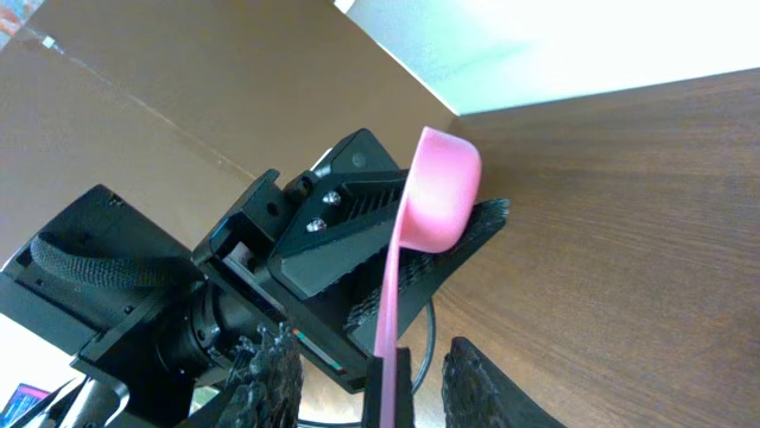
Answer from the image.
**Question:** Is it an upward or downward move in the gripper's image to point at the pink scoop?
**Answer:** Up

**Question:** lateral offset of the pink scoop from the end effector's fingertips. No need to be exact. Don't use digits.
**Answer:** Right by two centimetres

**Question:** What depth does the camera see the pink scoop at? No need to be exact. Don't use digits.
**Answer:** Thirteen centimetres

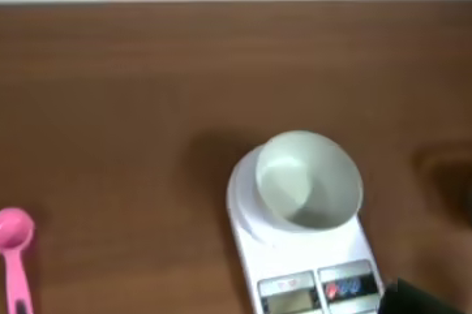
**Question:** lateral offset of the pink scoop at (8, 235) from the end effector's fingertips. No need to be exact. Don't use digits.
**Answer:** Left by twenty centimetres

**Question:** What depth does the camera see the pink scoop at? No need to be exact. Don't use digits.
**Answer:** Forty-six centimetres

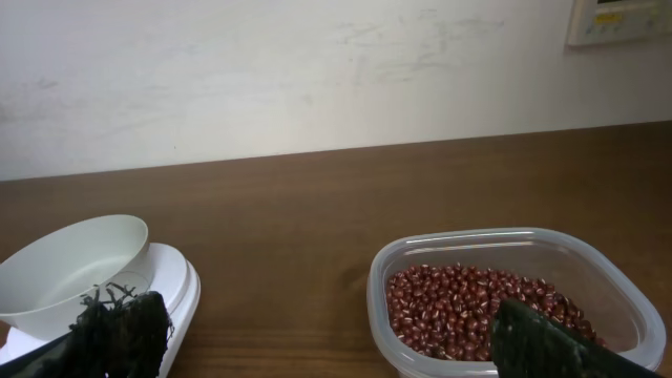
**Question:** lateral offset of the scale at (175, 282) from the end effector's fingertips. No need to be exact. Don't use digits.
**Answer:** Left by fifteen centimetres

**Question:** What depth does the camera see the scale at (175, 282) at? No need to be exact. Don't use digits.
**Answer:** Thirty-one centimetres

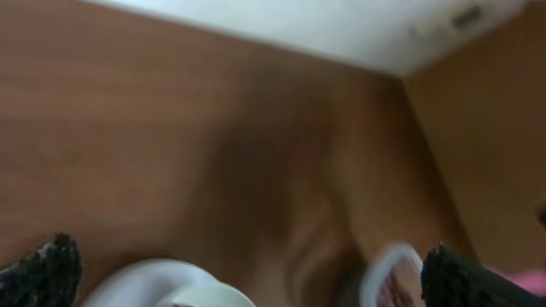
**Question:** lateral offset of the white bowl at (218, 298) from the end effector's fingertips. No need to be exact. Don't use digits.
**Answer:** Left by three centimetres

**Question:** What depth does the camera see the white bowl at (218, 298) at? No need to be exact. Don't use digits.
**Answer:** Thirty centimetres

